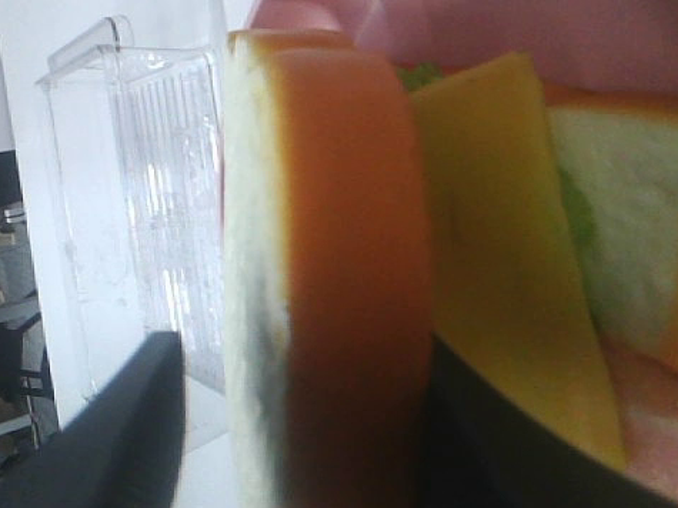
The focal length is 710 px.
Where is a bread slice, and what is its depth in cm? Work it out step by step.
Position in the image: (644, 156)
Edges: (638, 96), (638, 350)
Span in the image = 350 - 96 = 254 px
Actual span ≈ 4.6 cm
Depth = focal length × actual span / span in the image = 710 × 4.6 / 254 = 12.9 cm
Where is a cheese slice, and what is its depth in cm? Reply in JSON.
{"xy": [510, 310], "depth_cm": 14.4}
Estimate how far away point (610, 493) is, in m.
0.070
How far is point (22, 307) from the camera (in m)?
2.658
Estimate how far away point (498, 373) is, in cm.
14.6
